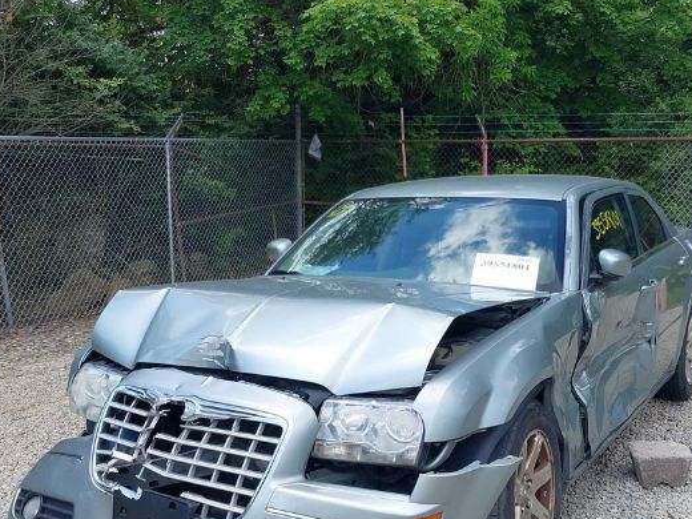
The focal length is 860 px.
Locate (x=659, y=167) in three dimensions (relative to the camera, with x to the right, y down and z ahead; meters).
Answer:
(4.40, -1.30, 11.98)

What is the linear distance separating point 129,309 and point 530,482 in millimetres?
1806

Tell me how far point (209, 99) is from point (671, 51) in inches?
287

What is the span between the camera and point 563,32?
13.4 meters

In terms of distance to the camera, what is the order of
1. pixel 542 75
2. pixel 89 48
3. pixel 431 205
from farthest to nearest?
pixel 542 75 > pixel 89 48 > pixel 431 205

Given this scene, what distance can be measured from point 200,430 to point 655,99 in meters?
12.5

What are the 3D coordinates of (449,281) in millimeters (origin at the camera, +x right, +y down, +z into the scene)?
(499, 106, 4150)

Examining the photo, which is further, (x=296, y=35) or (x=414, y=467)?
(x=296, y=35)

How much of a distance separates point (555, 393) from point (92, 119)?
8.24 metres

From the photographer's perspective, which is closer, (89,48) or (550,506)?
(550,506)

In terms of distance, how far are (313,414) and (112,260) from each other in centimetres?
773

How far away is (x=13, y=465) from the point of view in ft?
17.0

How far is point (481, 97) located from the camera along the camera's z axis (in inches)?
505

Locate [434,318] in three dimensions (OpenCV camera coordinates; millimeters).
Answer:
(327, 218, 3160)

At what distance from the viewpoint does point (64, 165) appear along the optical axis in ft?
31.7

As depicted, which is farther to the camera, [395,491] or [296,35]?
[296,35]

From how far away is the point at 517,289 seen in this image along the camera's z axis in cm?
405

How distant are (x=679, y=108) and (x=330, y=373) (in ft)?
39.0

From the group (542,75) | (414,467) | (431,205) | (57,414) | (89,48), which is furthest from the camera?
(542,75)

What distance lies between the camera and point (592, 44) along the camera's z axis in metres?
13.3

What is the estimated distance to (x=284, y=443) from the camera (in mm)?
2859

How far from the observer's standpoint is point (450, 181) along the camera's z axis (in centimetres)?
507

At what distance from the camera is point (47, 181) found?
9571 mm
